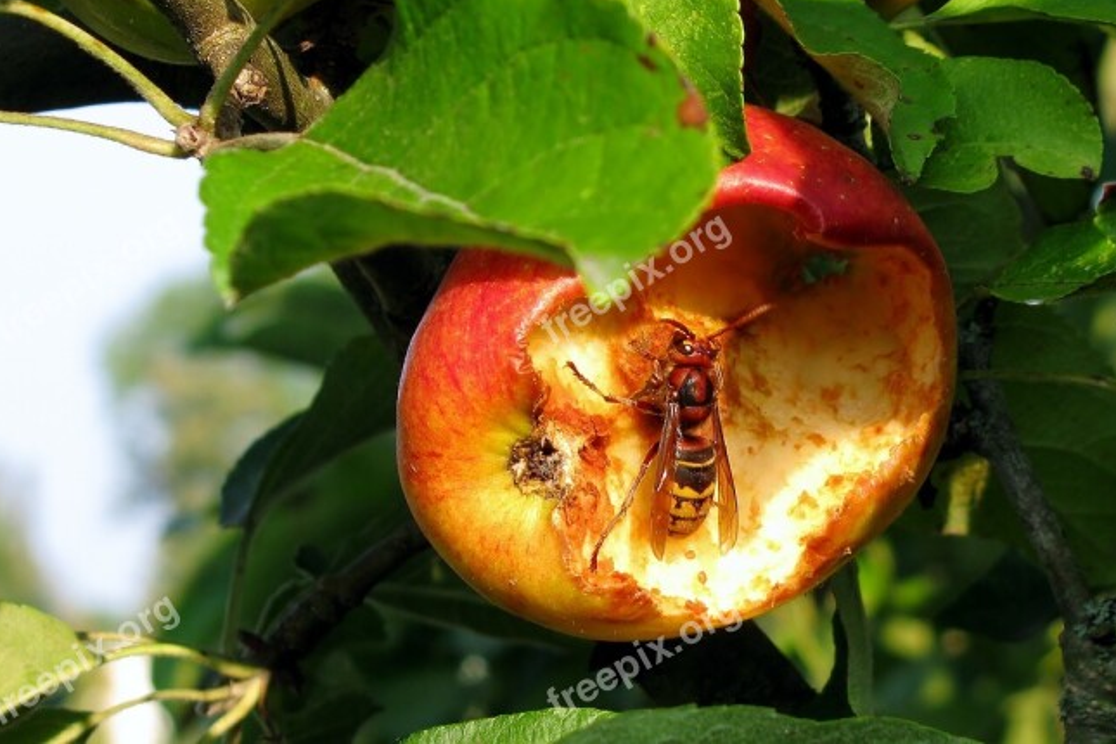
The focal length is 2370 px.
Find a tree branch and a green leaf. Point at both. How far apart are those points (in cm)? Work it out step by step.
Tree branch: pixel (1018, 466), depth ≈ 32.8 cm
Green leaf: pixel (480, 137), depth ≈ 23.3 cm
Gap in the image plane ≈ 7.6 cm
Depth gap = 32.8 - 23.3 = 9.5 cm
Distance = √(gap in the image plane² + depth gap²) = √(7.6² + 9.5²) = 12.2 cm
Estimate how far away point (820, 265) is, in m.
0.310
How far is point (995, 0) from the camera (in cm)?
31.7
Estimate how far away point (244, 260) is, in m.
0.225
